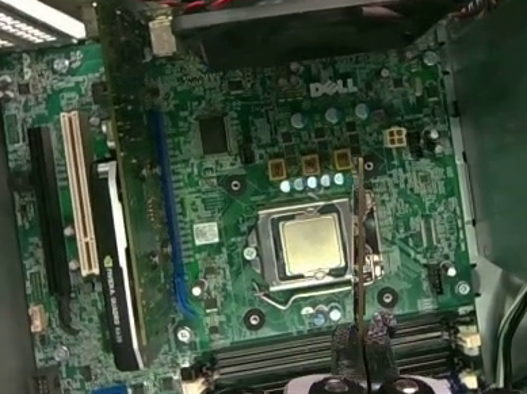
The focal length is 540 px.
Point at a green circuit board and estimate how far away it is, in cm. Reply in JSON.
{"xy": [225, 148], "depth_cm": 29.5}
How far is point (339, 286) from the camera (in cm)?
29.7
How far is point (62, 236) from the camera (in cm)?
28.3
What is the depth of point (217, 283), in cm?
29.5
